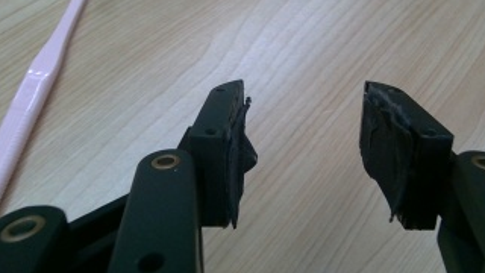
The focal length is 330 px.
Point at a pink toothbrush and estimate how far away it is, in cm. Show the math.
Pixel: (34, 84)
Edges: (13, 97), (40, 109)
Size in the image = sqrt((40 - 13)**2 + (109 - 97)**2) = 30 px
Real size ~ 1.3 cm
Depth = focal length * real size / size in the image = 330 * 1.3 / 30 = 14.3 cm
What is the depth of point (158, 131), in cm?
16.4
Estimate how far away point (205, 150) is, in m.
0.076
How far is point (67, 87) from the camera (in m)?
0.164
